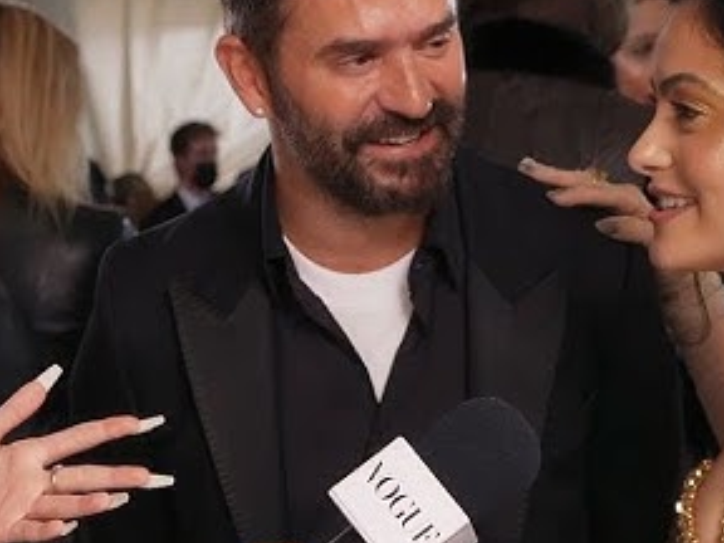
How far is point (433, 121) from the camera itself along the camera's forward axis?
2.15 metres

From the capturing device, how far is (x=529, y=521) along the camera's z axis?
213 centimetres

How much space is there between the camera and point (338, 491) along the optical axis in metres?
1.53

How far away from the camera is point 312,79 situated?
86.1 inches

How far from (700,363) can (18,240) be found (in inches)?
59.9

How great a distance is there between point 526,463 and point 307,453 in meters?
0.45

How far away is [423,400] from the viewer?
212 centimetres

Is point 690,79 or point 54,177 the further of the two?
point 54,177

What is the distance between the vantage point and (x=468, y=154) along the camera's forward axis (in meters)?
2.31

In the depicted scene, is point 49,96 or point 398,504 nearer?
point 398,504

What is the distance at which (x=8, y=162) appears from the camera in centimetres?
345

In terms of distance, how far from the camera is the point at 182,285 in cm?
221

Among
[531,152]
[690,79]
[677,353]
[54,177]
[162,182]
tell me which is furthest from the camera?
[162,182]

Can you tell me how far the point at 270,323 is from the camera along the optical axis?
217 centimetres

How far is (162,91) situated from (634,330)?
26.3 ft

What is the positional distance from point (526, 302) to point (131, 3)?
311 inches

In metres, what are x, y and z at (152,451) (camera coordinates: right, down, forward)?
(-0.24, 0.20, 2.23)

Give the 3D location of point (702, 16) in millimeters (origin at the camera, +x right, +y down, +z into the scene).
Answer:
(320, -241, 1897)

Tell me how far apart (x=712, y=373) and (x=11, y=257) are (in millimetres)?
1540

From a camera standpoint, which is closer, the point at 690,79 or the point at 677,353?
the point at 690,79

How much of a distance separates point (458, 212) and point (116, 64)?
797 cm

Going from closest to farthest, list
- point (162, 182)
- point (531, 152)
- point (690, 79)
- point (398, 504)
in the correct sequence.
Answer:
point (398, 504) < point (690, 79) < point (531, 152) < point (162, 182)

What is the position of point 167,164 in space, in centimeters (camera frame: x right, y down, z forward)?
(-99, -54, 1000)
